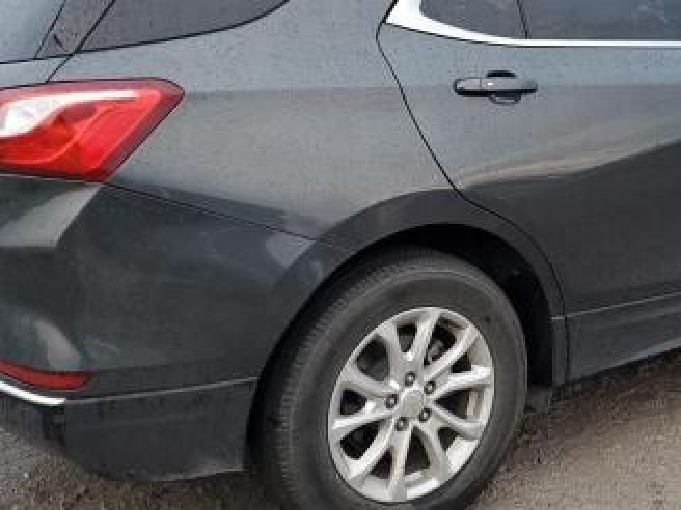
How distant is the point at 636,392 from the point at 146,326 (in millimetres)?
2061

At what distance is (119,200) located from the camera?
2.51 meters

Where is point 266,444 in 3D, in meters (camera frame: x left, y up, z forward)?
(0.18, -0.47, 2.81)

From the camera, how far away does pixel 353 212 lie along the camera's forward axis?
8.87ft

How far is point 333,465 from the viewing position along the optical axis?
2.84 meters

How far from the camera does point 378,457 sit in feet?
9.59

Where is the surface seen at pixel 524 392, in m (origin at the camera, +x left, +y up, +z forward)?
(-0.53, -0.40, 3.14)

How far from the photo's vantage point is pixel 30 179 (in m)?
2.53

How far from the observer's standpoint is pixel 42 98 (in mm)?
2511

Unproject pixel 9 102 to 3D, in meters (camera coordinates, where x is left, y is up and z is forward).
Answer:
(0.73, 0.34, 2.54)

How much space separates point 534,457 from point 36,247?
175 cm

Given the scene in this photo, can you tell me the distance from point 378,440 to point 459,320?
38cm

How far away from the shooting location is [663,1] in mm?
3342

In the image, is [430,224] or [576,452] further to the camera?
[576,452]

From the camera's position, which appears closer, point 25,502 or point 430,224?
point 430,224

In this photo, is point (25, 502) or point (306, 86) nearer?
point (306, 86)

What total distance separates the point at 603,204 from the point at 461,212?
0.50 meters

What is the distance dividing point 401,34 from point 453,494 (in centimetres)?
127

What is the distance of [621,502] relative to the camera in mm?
3176

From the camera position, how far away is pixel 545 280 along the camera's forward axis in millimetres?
3082

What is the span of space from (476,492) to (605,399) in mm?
966
